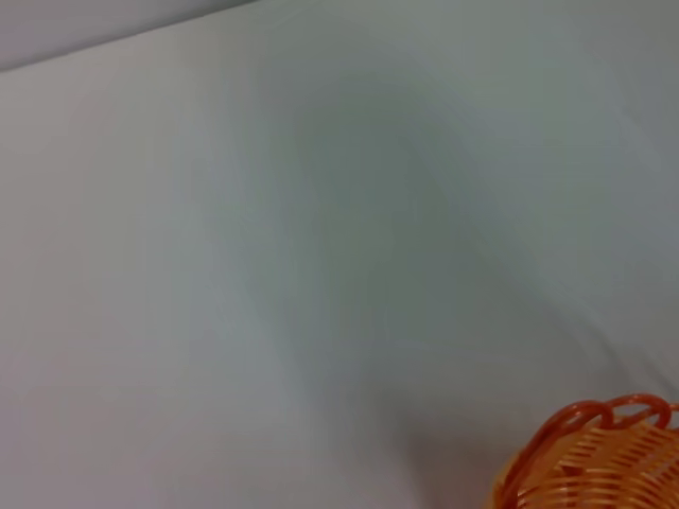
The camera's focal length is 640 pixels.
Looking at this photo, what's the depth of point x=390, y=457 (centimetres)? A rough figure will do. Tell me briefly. 27 cm.
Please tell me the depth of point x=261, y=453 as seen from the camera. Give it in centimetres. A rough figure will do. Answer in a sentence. I'd estimate 25 cm.
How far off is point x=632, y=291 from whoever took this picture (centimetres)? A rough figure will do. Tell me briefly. 33 cm.
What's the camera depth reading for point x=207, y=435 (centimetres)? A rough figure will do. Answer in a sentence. I'd say 25 cm.
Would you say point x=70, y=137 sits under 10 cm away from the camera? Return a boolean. False
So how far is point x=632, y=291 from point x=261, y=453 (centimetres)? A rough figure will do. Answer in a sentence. It comes to 20 cm.
